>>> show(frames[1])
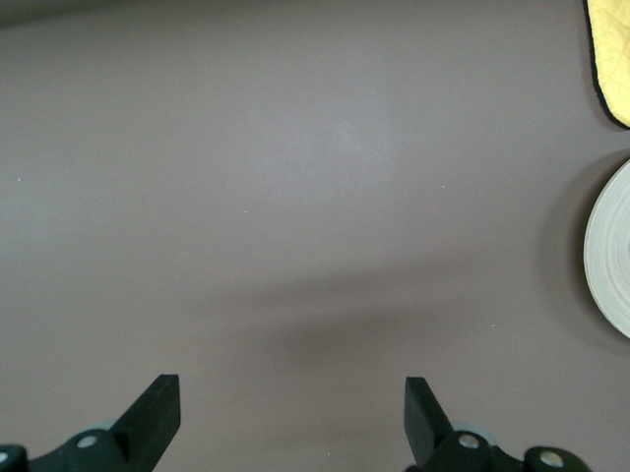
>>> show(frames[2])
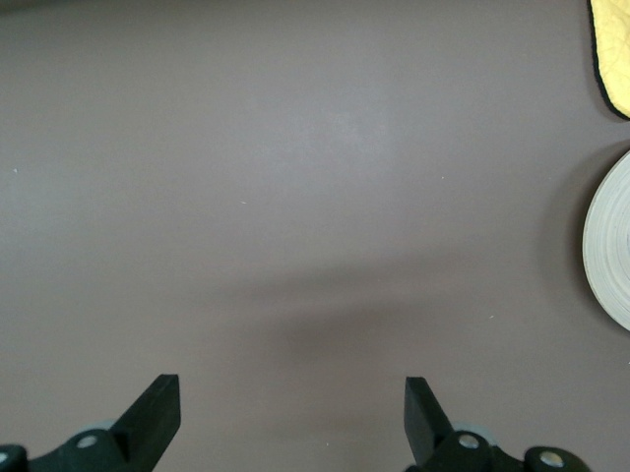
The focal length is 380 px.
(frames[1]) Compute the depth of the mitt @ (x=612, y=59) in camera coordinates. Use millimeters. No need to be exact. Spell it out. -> four hundred eighty-eight millimetres
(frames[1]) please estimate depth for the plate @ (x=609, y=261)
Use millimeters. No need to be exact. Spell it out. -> five hundred one millimetres
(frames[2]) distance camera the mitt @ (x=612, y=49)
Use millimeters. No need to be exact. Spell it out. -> four hundred eighty-four millimetres
